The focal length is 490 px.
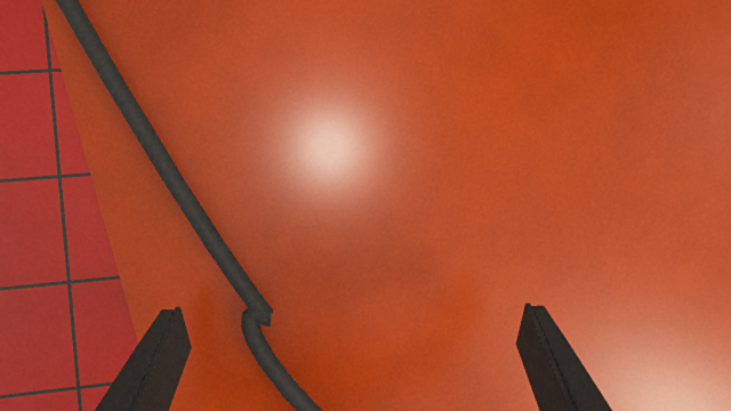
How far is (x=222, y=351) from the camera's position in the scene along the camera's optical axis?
5.80 inches

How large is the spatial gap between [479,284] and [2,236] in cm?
14.3

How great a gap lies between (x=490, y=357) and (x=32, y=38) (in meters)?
0.169

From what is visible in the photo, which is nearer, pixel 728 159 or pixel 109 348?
pixel 109 348

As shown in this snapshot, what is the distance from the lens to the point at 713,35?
0.165 meters

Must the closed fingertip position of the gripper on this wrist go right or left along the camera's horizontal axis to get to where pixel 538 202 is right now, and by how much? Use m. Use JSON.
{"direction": "right", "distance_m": 0.059}

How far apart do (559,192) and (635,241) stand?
0.031m

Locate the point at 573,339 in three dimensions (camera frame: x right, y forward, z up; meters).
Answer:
(0.068, 0.159, -0.044)

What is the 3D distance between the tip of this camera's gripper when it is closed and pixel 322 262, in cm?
2.5

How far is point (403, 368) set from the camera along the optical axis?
0.502 feet

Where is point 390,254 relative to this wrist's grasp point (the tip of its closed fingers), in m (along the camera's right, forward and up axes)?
(0.011, 0.020, 0.017)

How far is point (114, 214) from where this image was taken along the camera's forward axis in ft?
0.473

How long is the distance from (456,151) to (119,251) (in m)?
0.107

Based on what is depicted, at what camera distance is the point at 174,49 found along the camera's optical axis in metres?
0.146

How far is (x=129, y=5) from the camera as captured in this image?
0.145m

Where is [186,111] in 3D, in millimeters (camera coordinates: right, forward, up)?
(-54, 146, 28)

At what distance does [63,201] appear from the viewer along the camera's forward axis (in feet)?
0.470

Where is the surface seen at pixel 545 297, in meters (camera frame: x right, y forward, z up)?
(0.058, 0.158, -0.030)

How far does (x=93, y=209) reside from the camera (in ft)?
0.473

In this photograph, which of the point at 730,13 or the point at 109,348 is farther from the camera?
the point at 730,13

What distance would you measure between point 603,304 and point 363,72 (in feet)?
0.354

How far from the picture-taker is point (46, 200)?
5.62 inches

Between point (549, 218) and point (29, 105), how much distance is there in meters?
0.162
